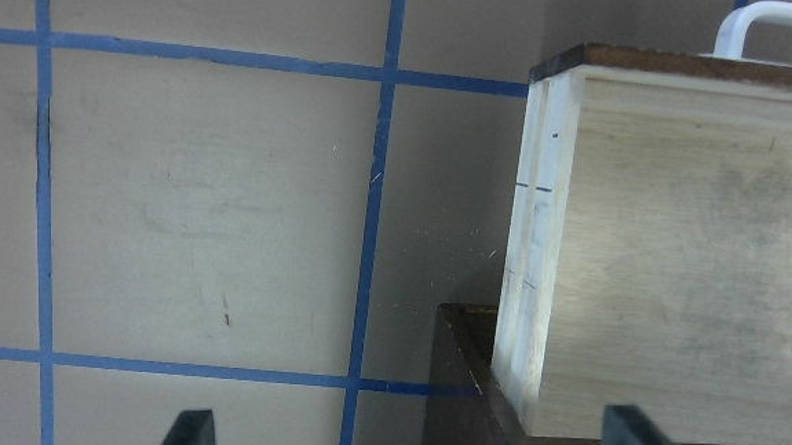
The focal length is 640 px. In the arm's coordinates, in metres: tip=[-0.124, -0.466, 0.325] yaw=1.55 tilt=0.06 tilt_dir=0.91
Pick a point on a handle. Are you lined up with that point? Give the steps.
Handle: at (734, 32)
Where the gripper would land: (365, 204)
Error right in the picture ~ 0.176 m
Error up in the picture ~ 0.104 m
Picture right, in the arm's axes = (cos(yaw), sin(yaw)) = (cos(1.55), sin(1.55)) = (0.021, 1.000)
Picture up, in the arm's axes = (-sin(yaw), cos(yaw)) = (-1.000, 0.021)
Move = error right * picture right + error up * picture up = 0.176 * (0.021, 1.000) + 0.104 * (-1.000, 0.021) = (-0.100, 0.178) m
Target = tip + move = (-0.124, -0.466) + (-0.100, 0.178) = (-0.224, -0.288) m
Length of the move = sqrt((-0.100)**2 + 0.178**2) = 0.204 m
Lined up (within 0.02 m)? 0.204 >= 0.02, so no
